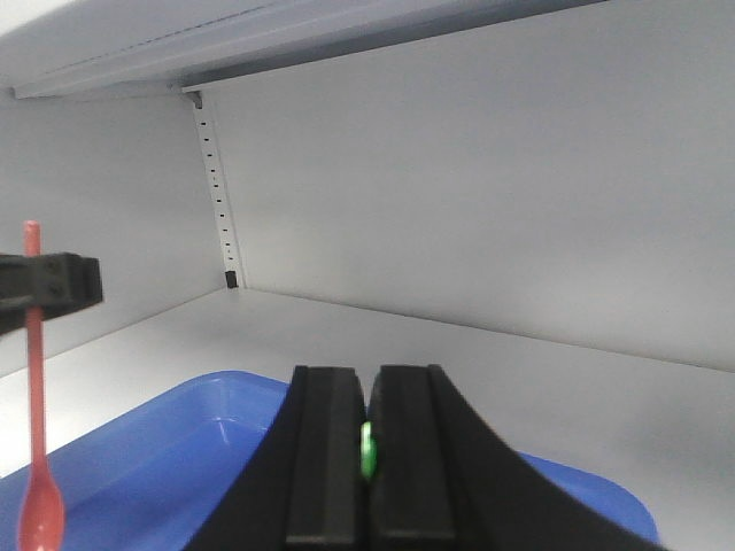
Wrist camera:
**Looking from the camera, how much further away is the point at [103, 108] than the point at [182, 21], in centimeters? Answer in a sentence.**
Taking the point at [182, 21] as the reference, the point at [103, 108] is farther away by 33.5 centimeters.

**Looking from the camera, how much further away is the point at [509, 297] than the point at [419, 515], in centimeters? Answer in a sentence.**
Taking the point at [419, 515] as the reference, the point at [509, 297] is farther away by 43.8 centimeters.

**Looking from the camera, how much further away is the point at [515, 152] than the point at [399, 425], in centimeters? Answer in a sentence.**
Taking the point at [399, 425] as the reference, the point at [515, 152] is farther away by 37.6 centimeters.

**Estimate how far the point at [419, 515] lies from the point at [515, 152] in the physical scene. Give it in centimeters. Answer in a sentence.**
The actual distance between the point at [515, 152] and the point at [419, 515] is close to 43.1 centimeters.

**Please report the distance between the lens and the point at [24, 124]. Give it in centimeters. Tell me briefly.**
The point at [24, 124] is at a depth of 57.3 centimeters.

